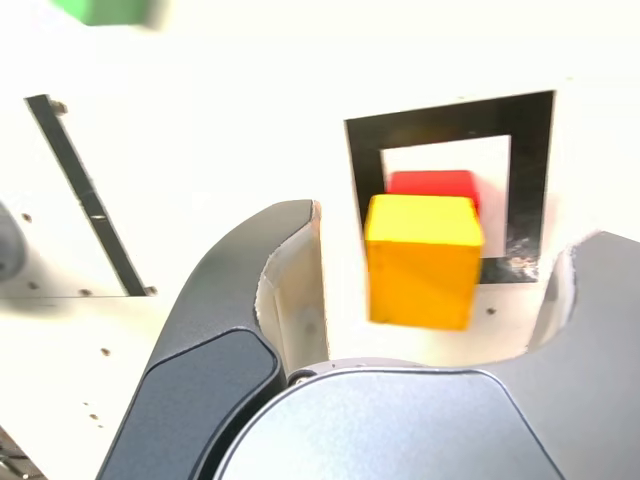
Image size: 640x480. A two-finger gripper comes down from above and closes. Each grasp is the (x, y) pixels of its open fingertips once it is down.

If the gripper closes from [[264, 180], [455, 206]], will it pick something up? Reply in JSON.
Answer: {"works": false, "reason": "finger_hits_object"}

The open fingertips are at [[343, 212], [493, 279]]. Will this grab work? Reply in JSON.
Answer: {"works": true}

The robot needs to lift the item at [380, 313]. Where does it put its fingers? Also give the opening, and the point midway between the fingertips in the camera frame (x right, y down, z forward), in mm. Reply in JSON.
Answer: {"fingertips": [[349, 242], [493, 254]], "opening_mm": 67, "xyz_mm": [48, 4, 185]}

